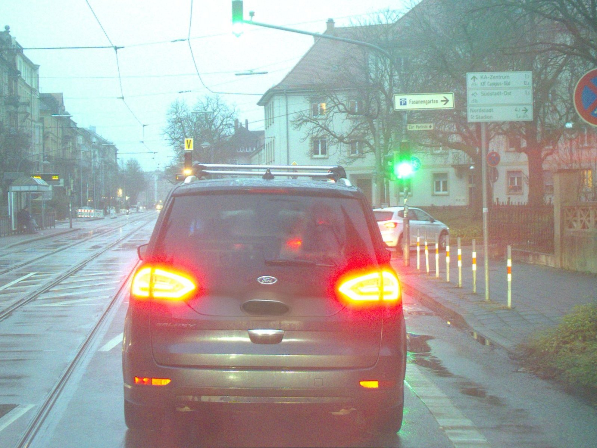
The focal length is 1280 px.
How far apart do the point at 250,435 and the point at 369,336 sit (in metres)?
0.90

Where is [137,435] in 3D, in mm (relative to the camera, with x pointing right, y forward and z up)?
(-966, 7701, -1263)

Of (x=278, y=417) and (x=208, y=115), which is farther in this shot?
(x=208, y=115)

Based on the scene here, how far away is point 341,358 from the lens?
752cm

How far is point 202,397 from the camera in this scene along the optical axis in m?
7.52

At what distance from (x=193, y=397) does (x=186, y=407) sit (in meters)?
0.08

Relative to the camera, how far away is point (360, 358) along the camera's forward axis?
7.52m

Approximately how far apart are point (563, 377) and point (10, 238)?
33358 millimetres

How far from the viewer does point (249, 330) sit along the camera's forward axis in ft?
24.7

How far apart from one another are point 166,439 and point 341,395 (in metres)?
1.08

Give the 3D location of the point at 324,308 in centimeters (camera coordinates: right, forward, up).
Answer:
(15, 755, -49)

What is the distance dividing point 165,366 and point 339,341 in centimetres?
103

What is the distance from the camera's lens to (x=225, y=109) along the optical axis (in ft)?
144

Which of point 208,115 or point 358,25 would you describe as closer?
point 358,25

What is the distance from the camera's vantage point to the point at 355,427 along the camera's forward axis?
8244 mm

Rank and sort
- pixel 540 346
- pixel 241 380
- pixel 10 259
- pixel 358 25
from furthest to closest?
pixel 10 259 > pixel 358 25 > pixel 540 346 > pixel 241 380

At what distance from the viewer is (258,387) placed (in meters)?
7.45

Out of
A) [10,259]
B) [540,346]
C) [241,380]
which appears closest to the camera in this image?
[241,380]

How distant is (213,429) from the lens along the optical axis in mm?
7496

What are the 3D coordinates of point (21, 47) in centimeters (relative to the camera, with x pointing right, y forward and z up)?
(-923, 4266, 583)

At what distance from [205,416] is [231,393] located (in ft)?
0.72

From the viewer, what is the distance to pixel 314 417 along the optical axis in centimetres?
751

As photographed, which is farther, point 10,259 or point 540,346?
point 10,259
